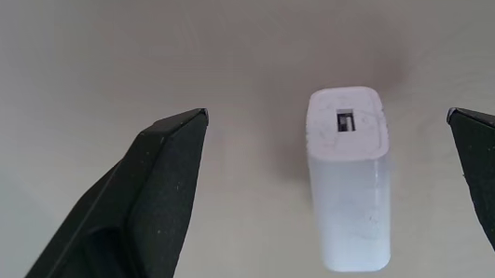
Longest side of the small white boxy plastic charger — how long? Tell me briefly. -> Somewhere around 6.1 centimeters.
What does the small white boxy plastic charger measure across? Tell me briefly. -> Around 2.2 centimeters across.
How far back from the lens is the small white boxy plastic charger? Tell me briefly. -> 10.4 centimeters, roughly.
